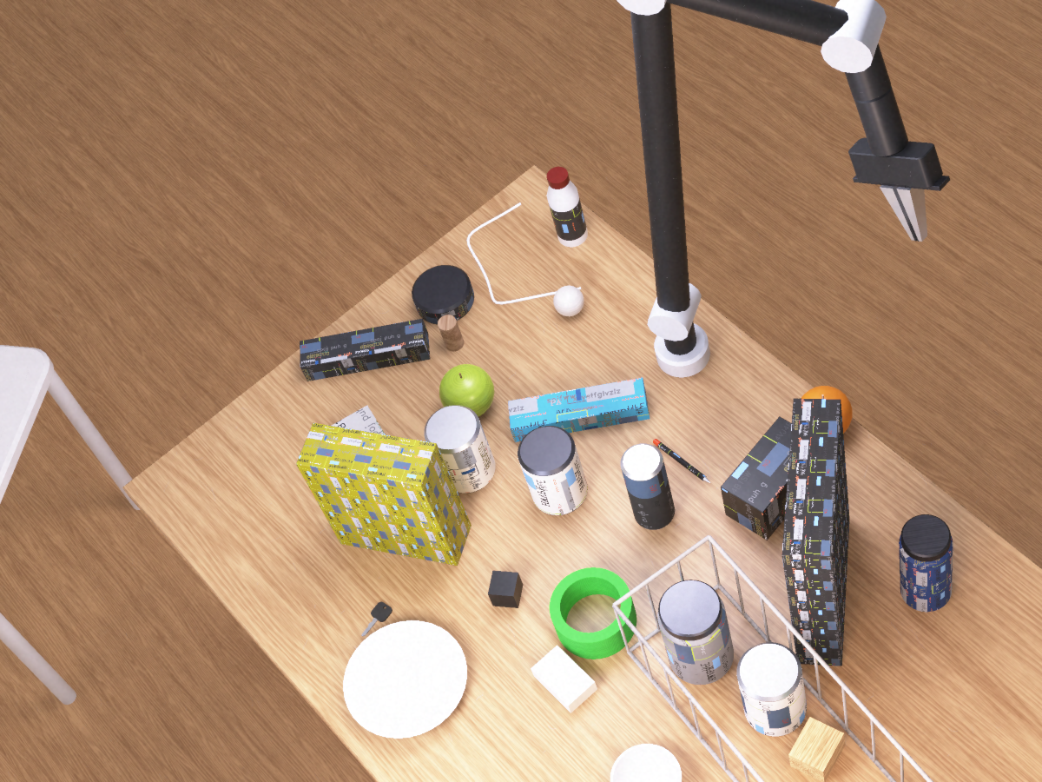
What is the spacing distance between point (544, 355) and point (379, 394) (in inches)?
9.27

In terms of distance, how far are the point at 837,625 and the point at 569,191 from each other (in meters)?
0.754

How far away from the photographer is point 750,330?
10.673 ft

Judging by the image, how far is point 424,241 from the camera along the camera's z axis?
11.502 feet

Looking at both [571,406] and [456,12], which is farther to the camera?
[456,12]

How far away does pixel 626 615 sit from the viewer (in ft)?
7.282

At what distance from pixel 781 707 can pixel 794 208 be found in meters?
1.495

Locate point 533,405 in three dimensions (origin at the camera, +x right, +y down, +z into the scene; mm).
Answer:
(17, 19, 2432)

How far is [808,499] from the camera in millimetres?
1996

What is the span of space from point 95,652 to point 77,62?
1.443m

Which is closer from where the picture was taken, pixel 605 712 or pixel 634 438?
pixel 605 712

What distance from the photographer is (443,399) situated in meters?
2.443

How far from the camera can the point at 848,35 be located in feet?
6.227

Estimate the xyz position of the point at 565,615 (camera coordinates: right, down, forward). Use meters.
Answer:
(0.056, 0.281, 2.279)

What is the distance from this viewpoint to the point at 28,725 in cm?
308.7

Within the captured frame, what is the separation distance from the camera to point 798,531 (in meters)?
1.977
